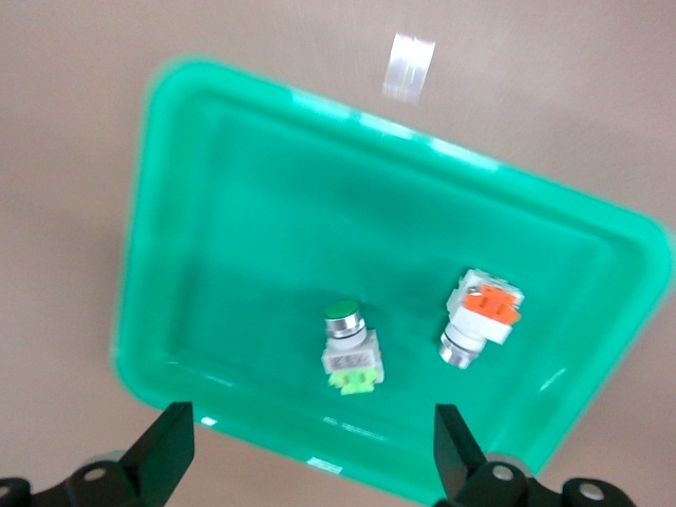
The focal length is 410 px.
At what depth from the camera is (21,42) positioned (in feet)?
0.880

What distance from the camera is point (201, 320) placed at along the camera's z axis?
33.0cm

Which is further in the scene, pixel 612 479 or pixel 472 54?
pixel 612 479

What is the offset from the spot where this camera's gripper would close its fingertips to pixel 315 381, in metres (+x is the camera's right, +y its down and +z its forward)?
(-0.011, 0.040, 0.175)

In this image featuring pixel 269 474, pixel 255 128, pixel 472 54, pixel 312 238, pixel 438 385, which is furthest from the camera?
pixel 269 474

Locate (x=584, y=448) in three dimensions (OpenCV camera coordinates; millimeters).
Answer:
(200, 156, 333)

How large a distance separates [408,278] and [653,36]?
19.6 centimetres

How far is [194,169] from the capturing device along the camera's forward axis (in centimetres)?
28.1

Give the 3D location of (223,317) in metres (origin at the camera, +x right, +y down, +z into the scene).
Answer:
(-0.094, 0.047, 0.326)

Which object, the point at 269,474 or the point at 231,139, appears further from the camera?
the point at 269,474

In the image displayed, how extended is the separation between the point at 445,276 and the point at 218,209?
0.168 m

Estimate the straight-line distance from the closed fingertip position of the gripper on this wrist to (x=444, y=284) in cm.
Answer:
15.8

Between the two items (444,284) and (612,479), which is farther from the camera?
(612,479)

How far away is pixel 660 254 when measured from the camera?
24.5 cm

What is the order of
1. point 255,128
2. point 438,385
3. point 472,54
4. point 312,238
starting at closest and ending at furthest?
point 472,54 < point 255,128 < point 312,238 < point 438,385

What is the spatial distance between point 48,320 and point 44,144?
15.6cm

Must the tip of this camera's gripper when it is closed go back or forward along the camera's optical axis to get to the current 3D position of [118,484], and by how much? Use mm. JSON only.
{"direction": "back", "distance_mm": 65}

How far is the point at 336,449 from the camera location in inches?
13.50

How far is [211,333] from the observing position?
334 millimetres

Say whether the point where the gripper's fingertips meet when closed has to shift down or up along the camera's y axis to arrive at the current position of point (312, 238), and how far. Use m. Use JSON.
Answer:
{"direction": "up", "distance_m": 0.076}

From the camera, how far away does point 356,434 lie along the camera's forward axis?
1.160 feet

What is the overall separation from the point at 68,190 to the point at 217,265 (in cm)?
12.5

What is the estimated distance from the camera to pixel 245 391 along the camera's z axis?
1.162ft

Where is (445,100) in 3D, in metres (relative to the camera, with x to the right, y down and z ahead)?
(0.063, -0.096, 0.249)

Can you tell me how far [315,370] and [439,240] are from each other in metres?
0.147

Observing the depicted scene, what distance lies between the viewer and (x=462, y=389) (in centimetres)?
32.4
